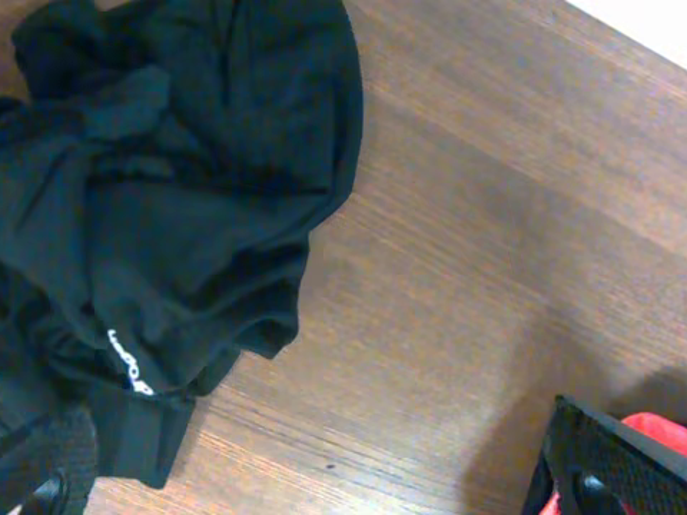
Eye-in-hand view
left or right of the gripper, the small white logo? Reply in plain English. Easy: left.
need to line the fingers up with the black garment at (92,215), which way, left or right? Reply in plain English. The black garment at (92,215)? left.
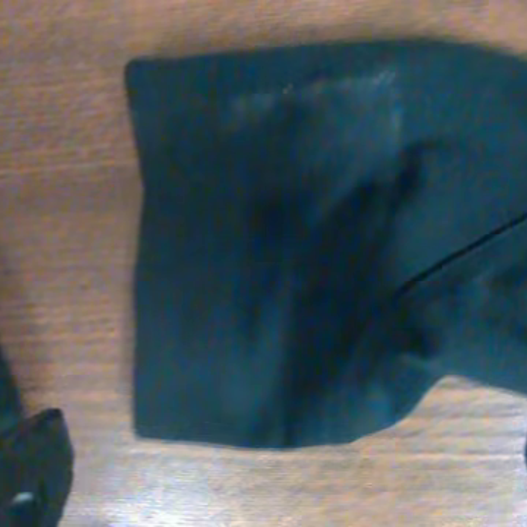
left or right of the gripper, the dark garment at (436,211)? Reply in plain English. Easy: right.
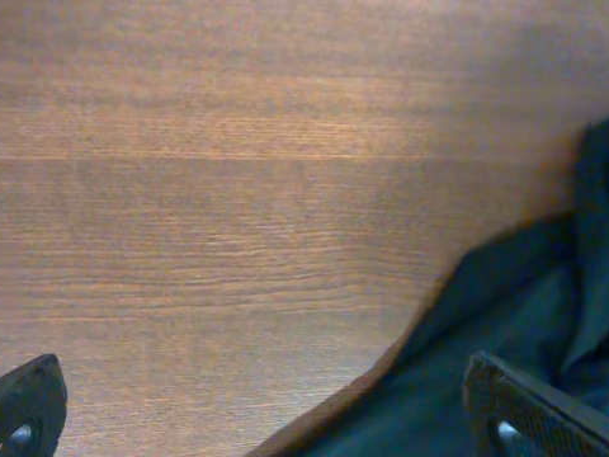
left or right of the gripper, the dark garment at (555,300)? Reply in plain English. Easy: right.
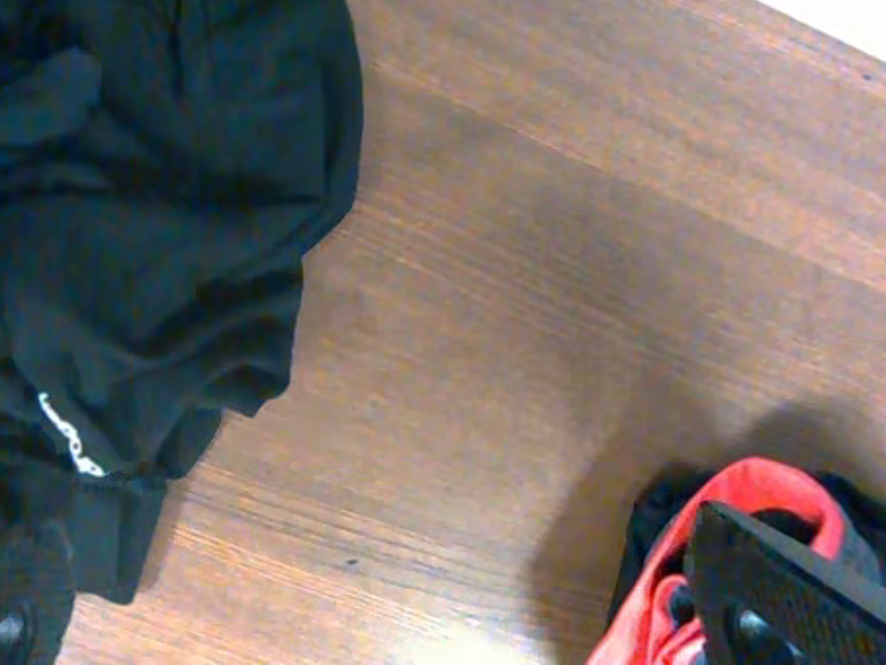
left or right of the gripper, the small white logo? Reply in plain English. Easy: left.
